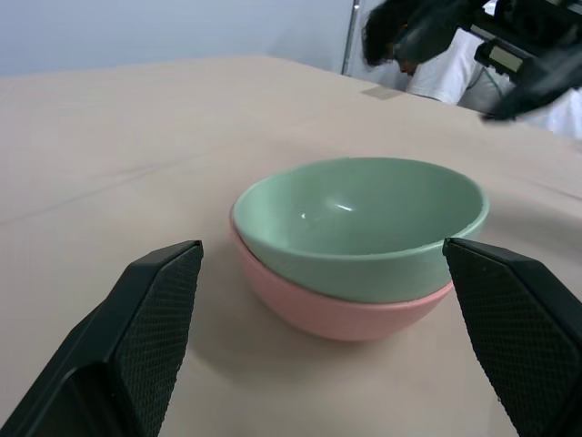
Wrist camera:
Input: If you measured from the camera, would point x=28, y=217 or point x=549, y=386 be closer?
Output: point x=549, y=386
Input: If you measured from the camera, would point x=465, y=198 or point x=265, y=247 be closer?
Output: point x=265, y=247
Input: If you measured from the camera, would point x=287, y=212 or point x=364, y=351 be closer?
Output: point x=364, y=351
Input: Distance of point x=141, y=418 from camera < 10 centimetres?
Output: yes
